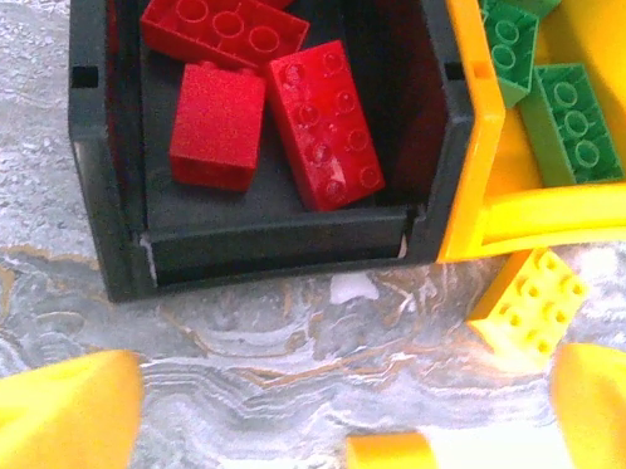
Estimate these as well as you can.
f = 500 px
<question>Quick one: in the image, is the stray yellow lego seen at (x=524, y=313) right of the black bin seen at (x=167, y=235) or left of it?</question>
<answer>right</answer>
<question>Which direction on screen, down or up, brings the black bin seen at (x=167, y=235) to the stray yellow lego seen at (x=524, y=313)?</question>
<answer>down</answer>
